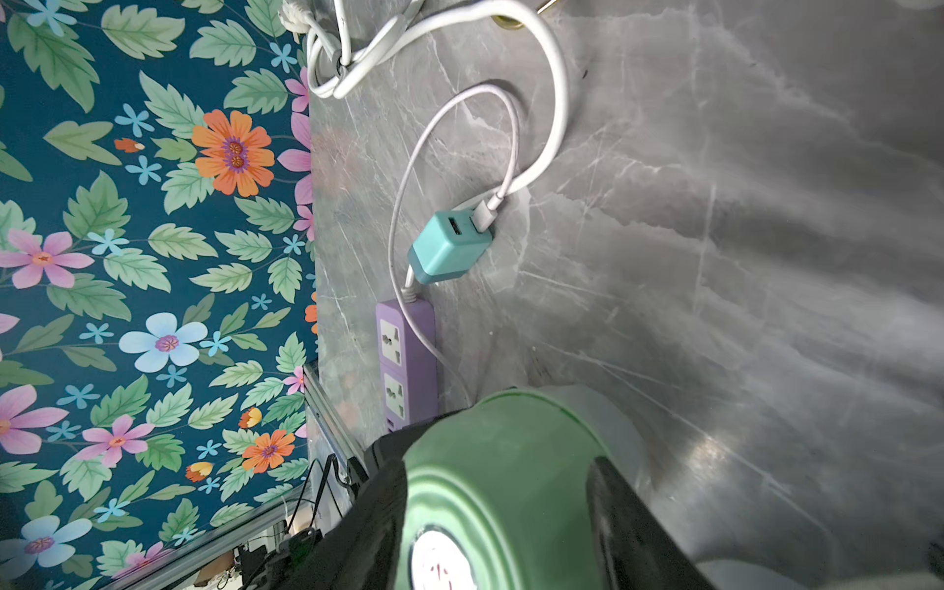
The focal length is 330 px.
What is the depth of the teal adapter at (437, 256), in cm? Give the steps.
Real size ≈ 5.1 cm
Edges: (418, 279), (471, 219)
Apparent size = sqrt((471 - 418)^2 + (279 - 219)^2) = 80 px
Depth = focal length * real size / apparent size = 330 * 5.1 / 80 = 21.0 cm
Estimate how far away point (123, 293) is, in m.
0.436
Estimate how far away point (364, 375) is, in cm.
43.0
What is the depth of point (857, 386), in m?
0.113
